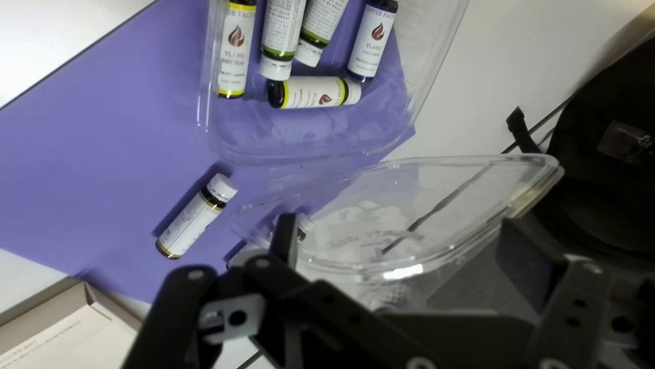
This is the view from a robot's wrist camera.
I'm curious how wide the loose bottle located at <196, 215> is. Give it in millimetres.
24 mm
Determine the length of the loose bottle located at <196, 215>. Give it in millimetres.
81 mm
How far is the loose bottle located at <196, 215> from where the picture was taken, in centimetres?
30.2 cm
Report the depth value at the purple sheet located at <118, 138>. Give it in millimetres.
249 mm
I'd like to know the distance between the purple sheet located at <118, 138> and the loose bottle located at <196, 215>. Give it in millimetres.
84 mm
